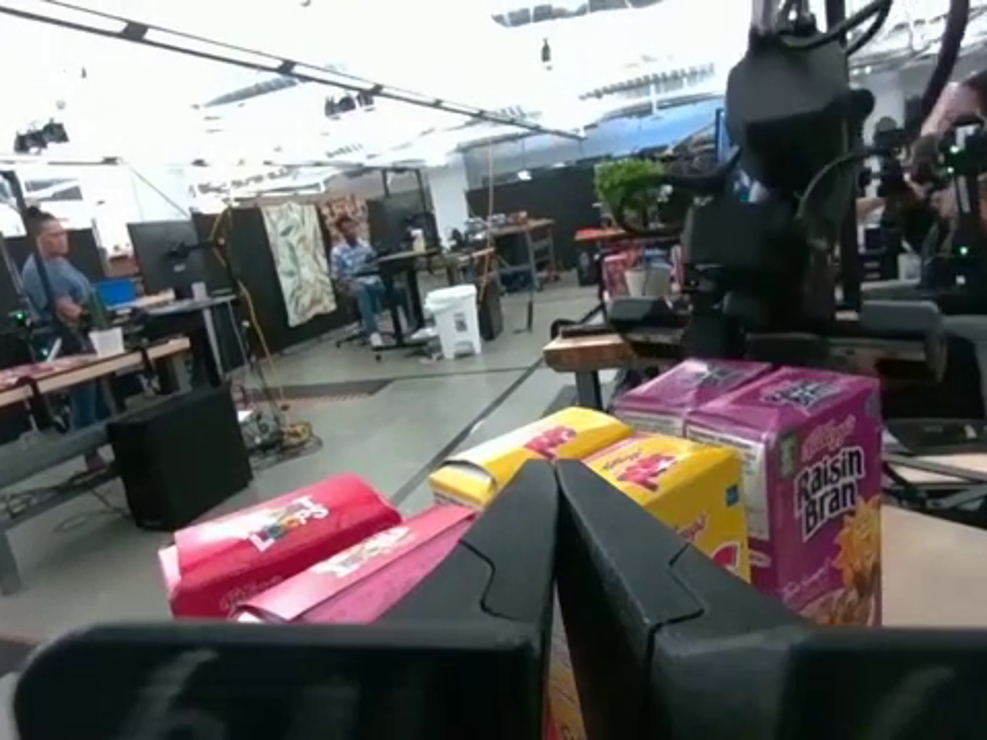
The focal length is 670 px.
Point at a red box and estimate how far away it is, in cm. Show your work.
Location: (231, 556)
Edge pixels: (167, 586), (391, 508)
Apparent span = √((391 - 167)² + (586 - 508)²) = 237 px
Physical span ≈ 7.0 cm
Distance from the camera = focal length · physical span / apparent span = 670 · 7.0 / 237 = 19.8 cm
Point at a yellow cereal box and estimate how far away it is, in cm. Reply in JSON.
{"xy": [572, 432], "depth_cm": 24.9}
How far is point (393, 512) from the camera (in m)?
0.225
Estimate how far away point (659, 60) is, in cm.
520.2
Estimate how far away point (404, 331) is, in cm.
611.4
